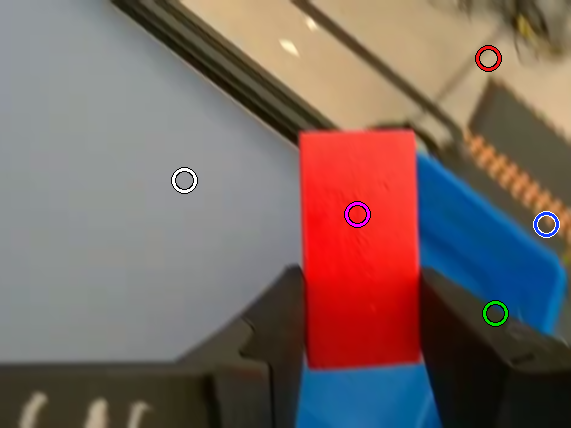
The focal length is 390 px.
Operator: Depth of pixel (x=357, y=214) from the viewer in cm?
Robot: Seen from the camera, pixel (x=357, y=214) lies at a depth of 9.5 cm.
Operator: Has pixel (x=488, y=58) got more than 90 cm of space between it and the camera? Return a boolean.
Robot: true
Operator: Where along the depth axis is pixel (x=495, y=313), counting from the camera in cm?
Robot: Pixel (x=495, y=313) sits 7.2 cm from the camera.
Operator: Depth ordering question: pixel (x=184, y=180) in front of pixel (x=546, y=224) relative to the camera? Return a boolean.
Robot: true
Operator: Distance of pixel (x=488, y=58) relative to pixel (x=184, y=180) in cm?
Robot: The Euclidean distance from pixel (x=184, y=180) to pixel (x=488, y=58) measures 201.9 cm.
